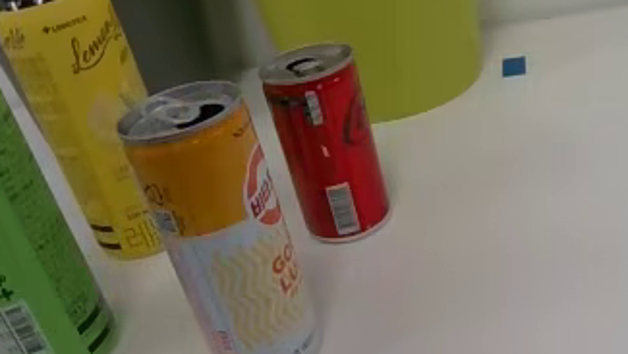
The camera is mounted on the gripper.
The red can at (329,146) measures 5.0 cm across.
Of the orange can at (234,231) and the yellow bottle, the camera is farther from the yellow bottle.
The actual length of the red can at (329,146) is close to 11.4 cm.
